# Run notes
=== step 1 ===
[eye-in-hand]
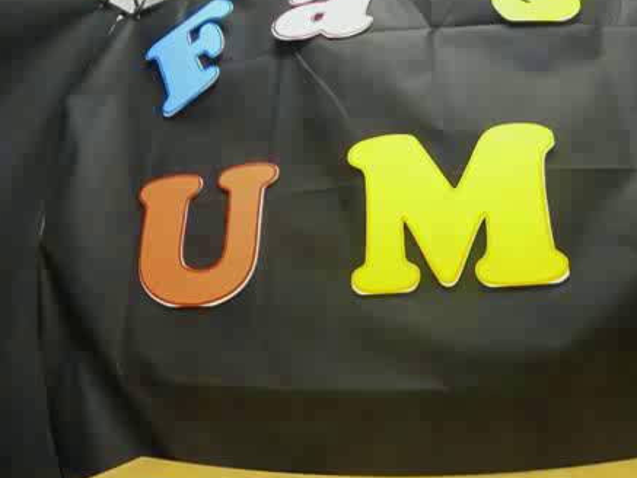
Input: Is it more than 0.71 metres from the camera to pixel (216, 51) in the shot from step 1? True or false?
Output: True.
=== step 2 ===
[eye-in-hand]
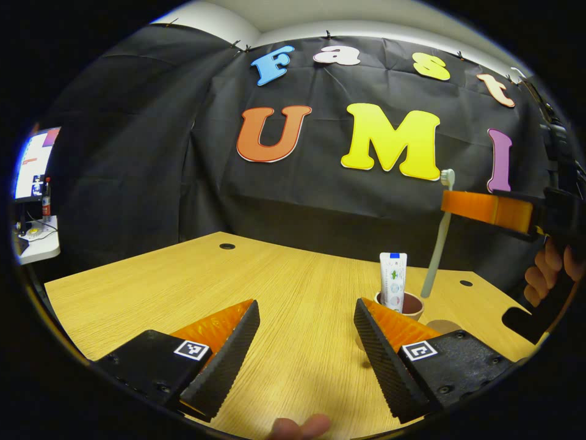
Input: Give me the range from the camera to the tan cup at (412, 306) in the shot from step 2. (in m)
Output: 0.218 metres.
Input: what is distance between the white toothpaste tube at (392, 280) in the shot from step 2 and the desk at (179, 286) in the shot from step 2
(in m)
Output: 0.384 metres.
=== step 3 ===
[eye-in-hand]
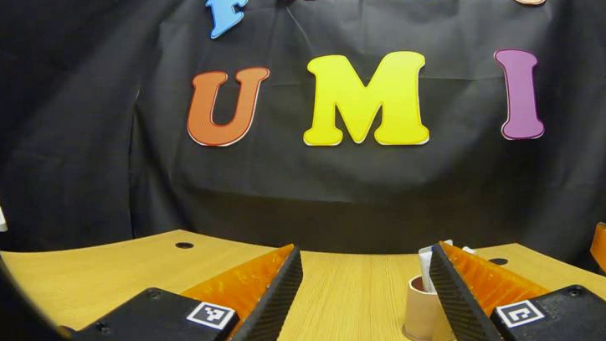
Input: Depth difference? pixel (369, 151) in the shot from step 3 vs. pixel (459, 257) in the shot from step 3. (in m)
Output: 0.456 metres.
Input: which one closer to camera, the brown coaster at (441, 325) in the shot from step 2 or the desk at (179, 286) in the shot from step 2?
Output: The brown coaster.
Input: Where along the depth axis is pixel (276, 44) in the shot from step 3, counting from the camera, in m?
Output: 0.648 metres.
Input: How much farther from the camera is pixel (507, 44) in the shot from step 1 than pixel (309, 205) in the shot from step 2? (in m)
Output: 0.100 metres.
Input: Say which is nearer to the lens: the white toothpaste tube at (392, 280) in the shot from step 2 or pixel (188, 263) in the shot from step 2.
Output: The white toothpaste tube at (392, 280) in the shot from step 2.
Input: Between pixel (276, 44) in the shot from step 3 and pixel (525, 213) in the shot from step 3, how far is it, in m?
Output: 0.820 metres.
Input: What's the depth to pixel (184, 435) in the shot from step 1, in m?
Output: 0.733 metres.
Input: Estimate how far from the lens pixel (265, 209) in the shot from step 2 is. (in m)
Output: 0.675 metres.
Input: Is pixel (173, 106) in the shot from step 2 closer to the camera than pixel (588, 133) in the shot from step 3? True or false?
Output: False.
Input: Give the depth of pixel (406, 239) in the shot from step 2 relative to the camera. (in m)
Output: 0.566 metres.
